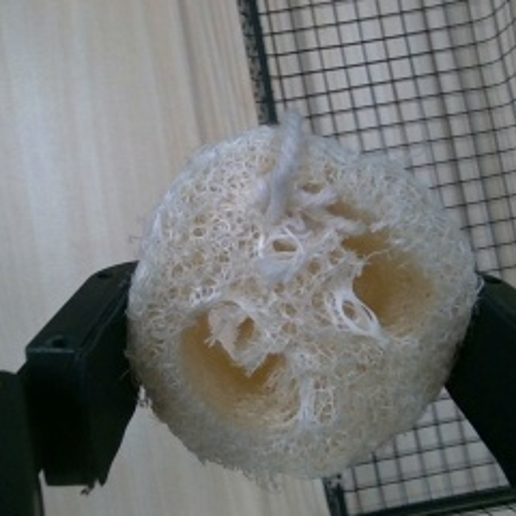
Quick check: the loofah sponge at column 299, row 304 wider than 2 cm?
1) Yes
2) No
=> 1) Yes
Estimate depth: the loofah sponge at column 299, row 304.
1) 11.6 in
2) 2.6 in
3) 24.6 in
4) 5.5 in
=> 2) 2.6 in
